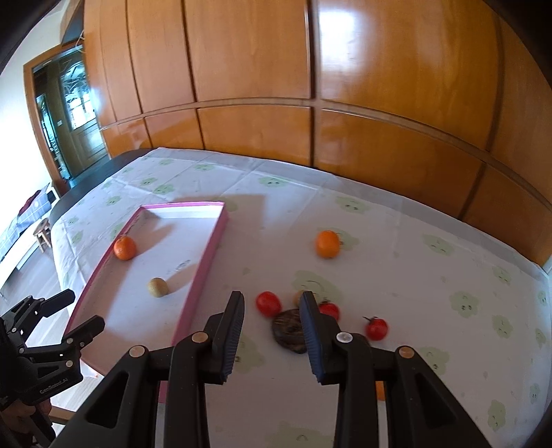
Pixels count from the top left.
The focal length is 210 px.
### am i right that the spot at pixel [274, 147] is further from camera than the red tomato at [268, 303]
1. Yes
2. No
1

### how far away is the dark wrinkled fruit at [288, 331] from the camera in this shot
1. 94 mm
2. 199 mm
2

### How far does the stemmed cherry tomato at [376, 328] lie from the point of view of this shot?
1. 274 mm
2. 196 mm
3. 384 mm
2

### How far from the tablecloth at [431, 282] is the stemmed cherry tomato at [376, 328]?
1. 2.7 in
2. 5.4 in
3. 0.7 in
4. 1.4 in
2

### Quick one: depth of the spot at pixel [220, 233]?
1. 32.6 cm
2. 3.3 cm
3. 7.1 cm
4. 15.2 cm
1

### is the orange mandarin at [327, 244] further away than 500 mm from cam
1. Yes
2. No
2

